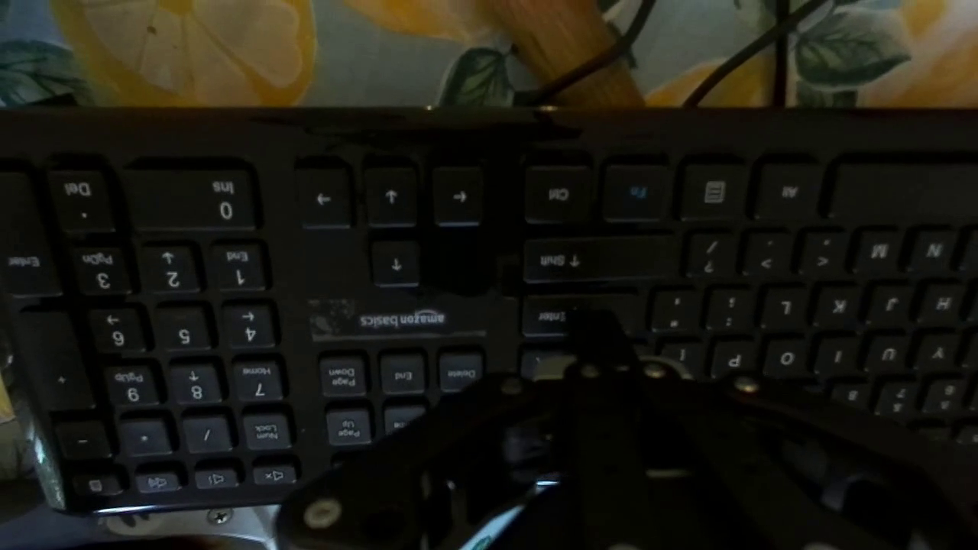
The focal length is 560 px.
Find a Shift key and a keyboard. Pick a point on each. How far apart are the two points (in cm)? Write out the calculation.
Shift key: pixel (599, 258), depth ≈ 17.6 cm
Keyboard: pixel (283, 268), depth ≈ 16.9 cm
Difference in the image plane ≈ 9.7 cm
Depth difference = 17.6 - 16.9 = 0.7 cm
Straight-line distance = √(difference in the image plane² + depth difference²) = √(9.7² + 0.7²) = 9.7 cm
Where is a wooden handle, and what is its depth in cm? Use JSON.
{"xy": [558, 29], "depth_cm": 17.1}
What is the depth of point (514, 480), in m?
0.123
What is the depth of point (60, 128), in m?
0.150
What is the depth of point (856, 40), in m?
0.180
